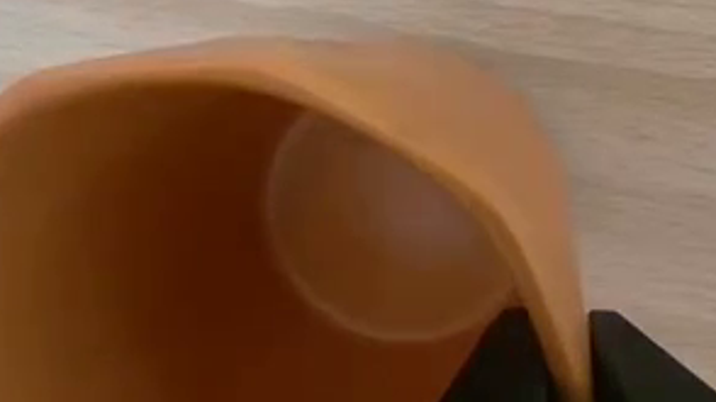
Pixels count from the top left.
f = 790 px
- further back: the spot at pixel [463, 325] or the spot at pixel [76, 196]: the spot at pixel [463, 325]
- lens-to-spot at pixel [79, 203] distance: 125 mm
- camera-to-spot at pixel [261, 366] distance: 156 mm
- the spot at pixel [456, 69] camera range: 163 mm
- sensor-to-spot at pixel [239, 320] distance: 160 mm
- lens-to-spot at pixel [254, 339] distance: 159 mm
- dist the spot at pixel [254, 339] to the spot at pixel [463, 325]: 43 mm
